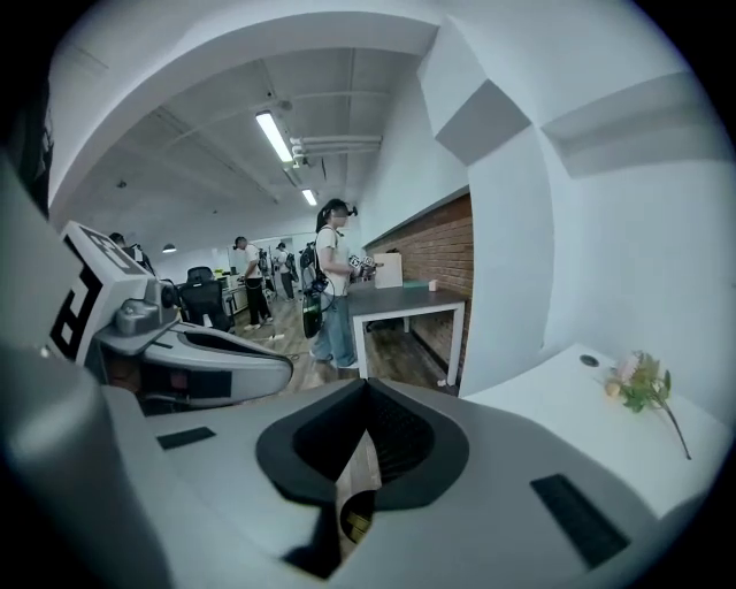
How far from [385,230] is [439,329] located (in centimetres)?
169.4

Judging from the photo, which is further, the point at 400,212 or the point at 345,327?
the point at 400,212

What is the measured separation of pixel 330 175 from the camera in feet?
12.13

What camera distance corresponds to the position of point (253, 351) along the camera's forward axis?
12.4cm

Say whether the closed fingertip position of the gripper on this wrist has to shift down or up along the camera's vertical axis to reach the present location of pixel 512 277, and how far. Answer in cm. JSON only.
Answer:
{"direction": "up", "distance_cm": 11.1}

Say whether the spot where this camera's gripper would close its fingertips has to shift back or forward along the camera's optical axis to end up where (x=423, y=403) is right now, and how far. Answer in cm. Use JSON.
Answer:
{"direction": "back", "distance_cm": 3.6}

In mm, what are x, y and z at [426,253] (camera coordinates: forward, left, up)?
(1680, -610, 397)

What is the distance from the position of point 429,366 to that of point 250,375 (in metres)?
1.77

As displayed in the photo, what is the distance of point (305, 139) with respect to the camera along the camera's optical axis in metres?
1.84

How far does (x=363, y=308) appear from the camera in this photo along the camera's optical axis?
1.10m

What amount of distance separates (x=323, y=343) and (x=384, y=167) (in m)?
2.44

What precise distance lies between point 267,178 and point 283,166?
1.60 metres

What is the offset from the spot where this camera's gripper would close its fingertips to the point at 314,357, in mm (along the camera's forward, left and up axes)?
(1694, 555, -654)

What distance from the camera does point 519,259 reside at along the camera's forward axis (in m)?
0.51

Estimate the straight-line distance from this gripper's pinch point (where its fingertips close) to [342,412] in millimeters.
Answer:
30

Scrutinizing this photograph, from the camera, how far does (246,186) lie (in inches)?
142.04

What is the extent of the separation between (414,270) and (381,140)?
1984 mm

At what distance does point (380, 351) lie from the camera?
6.404ft

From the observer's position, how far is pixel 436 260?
1499 mm

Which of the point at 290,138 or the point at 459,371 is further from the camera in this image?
the point at 290,138

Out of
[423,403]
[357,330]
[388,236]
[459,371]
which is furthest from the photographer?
[388,236]

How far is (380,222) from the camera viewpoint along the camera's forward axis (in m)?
2.84

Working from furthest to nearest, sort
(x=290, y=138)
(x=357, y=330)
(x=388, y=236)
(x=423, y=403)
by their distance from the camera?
1. (x=388, y=236)
2. (x=290, y=138)
3. (x=357, y=330)
4. (x=423, y=403)

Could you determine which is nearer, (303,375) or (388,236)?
(303,375)

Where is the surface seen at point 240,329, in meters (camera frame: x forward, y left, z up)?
(2.790, 2.319, -0.684)

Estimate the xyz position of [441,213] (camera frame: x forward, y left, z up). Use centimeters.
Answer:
(130.1, -62.4, 66.0)
